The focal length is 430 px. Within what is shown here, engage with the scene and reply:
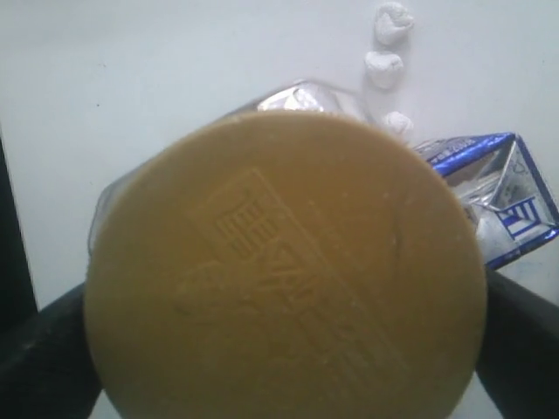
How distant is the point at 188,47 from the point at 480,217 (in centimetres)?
17.4

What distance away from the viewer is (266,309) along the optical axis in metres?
0.08

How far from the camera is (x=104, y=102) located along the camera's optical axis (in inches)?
9.55

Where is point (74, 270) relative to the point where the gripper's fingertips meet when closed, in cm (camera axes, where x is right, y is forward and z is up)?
(-12.0, 13.1, -1.3)

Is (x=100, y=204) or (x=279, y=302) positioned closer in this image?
(x=279, y=302)

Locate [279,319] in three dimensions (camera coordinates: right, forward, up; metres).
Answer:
(0.000, 0.084, -0.025)

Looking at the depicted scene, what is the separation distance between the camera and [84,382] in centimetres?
10.0

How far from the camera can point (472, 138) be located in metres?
0.17

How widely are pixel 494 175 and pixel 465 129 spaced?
0.340 feet

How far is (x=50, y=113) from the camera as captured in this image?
0.793 feet

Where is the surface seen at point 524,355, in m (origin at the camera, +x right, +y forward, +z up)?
(0.052, 0.092, -0.035)

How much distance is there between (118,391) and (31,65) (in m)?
0.21

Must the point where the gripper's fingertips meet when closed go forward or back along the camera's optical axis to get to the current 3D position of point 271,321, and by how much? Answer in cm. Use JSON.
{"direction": "back", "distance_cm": 3.7}

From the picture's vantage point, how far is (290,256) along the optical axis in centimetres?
8.2

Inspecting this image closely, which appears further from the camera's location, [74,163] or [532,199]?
[74,163]

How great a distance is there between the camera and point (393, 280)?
84 mm

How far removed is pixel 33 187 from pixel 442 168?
21.6 cm

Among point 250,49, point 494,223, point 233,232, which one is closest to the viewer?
point 233,232

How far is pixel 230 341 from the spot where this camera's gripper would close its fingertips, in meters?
0.04

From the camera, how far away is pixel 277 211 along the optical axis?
80 mm

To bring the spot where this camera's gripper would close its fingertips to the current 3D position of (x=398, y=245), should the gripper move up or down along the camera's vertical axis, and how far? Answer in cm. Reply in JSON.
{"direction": "up", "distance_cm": 2.3}

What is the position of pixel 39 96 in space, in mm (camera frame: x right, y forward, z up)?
(-132, 240, 52)

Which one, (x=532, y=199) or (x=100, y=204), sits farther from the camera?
(x=100, y=204)

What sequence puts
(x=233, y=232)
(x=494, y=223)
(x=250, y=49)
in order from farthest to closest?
(x=250, y=49)
(x=494, y=223)
(x=233, y=232)

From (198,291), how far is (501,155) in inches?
5.16

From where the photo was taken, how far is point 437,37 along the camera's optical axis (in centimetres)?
25.0

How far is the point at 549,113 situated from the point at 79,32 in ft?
0.90
